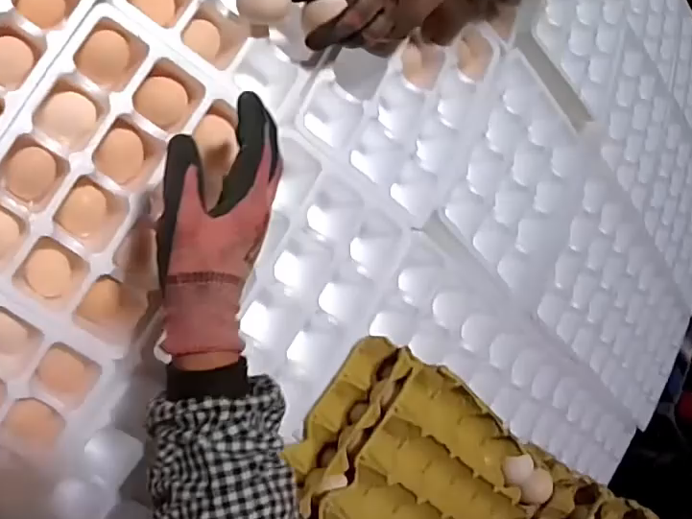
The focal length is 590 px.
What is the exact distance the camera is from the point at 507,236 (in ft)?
2.232

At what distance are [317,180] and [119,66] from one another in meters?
0.202

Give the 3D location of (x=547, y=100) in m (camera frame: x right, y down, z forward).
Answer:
(0.267, -0.187, 0.699)

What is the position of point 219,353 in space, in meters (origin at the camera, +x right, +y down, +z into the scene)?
(-0.076, 0.058, 0.355)

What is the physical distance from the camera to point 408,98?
57.4cm

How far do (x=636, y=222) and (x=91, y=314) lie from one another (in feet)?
2.569

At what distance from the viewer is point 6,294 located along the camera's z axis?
0.390 meters

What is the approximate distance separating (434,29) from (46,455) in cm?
57.4

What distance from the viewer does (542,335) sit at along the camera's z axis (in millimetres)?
747

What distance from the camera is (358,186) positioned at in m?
0.555

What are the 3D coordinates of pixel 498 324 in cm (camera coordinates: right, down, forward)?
(18.7, 7.8, 69.2)

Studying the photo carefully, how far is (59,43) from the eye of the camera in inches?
15.11

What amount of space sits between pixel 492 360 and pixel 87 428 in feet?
1.536

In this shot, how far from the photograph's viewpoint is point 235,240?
35.6 centimetres

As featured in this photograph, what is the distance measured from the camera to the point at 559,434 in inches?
32.43

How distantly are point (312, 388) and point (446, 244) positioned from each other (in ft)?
0.668

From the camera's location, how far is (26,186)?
42.2 centimetres
